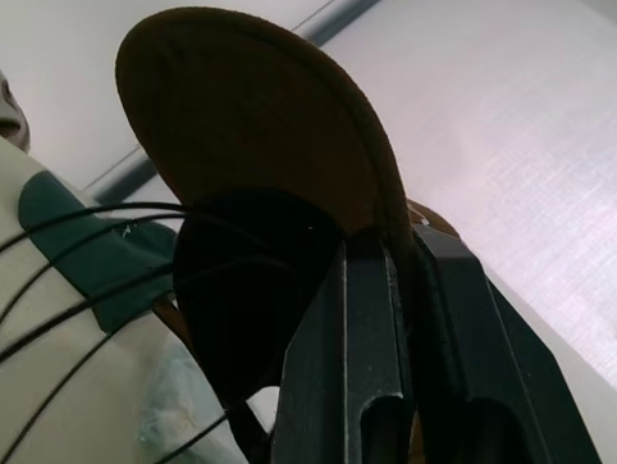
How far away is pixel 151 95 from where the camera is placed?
0.451 feet

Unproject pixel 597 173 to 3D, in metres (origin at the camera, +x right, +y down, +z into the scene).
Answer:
(0.538, -0.109, 0.929)

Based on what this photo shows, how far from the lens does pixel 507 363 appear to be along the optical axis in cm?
6.4

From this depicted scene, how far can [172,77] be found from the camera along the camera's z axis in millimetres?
127

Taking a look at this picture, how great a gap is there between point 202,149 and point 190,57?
0.034m

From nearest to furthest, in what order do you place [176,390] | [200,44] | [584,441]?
1. [584,441]
2. [200,44]
3. [176,390]

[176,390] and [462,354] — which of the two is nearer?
[462,354]

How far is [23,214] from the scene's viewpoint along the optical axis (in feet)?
1.590

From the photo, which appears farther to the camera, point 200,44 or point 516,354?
point 200,44

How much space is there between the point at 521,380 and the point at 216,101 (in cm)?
9.4

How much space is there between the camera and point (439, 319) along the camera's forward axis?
6.9 centimetres

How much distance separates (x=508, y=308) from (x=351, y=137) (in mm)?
42

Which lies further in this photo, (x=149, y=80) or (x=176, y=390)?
(x=176, y=390)

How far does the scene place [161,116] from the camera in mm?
143

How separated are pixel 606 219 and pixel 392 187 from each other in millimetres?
974

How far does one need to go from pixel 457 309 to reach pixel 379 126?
0.108 ft

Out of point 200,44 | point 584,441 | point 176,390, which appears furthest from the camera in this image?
point 176,390

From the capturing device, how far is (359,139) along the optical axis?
0.289 ft

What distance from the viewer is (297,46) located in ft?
0.289

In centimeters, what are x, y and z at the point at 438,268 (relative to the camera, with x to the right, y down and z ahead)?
(1.9, 0.5, 7.6)

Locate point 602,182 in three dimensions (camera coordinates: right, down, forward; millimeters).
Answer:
(543, -92, 923)

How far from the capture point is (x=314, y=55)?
86 mm

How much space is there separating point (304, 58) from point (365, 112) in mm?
15
